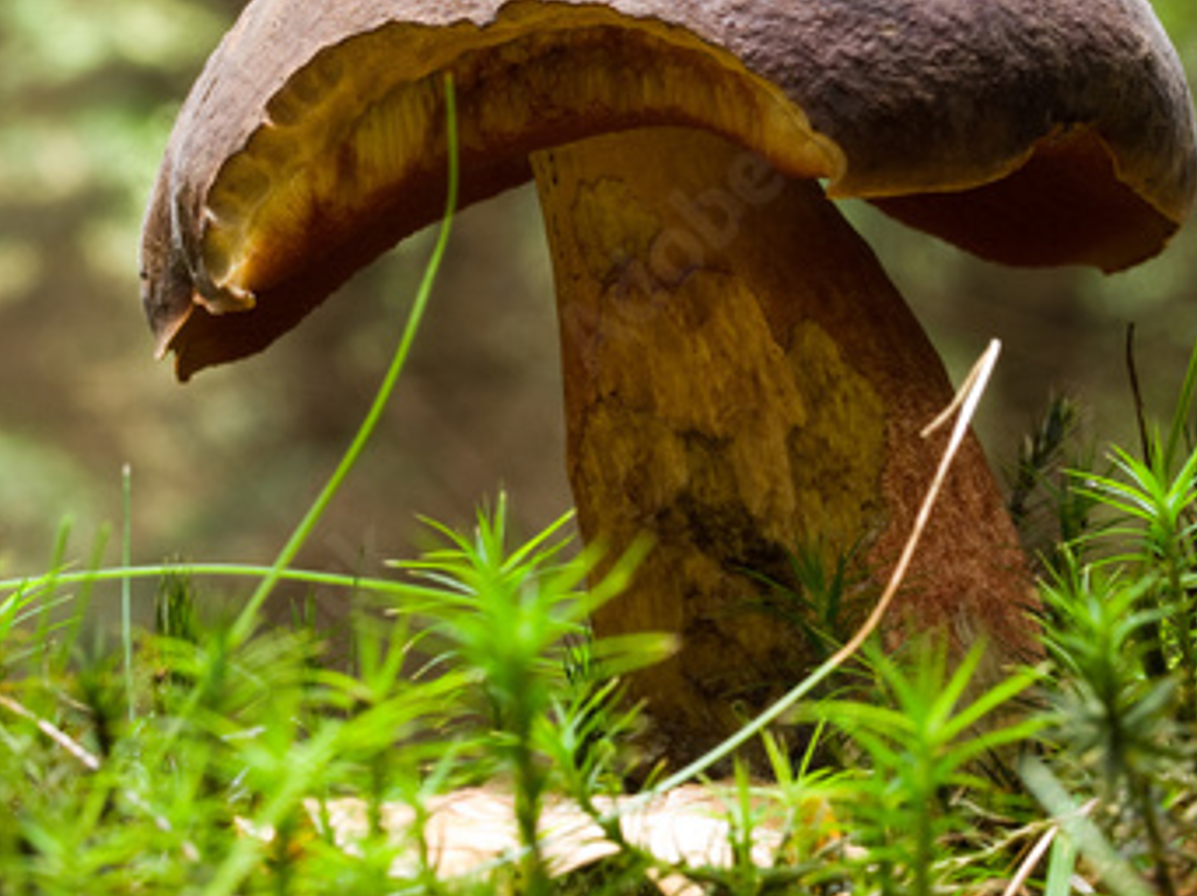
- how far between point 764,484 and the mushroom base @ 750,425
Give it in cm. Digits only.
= 0.8
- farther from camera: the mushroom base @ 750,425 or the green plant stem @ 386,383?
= mushroom base
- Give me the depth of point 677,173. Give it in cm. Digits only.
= 28.0
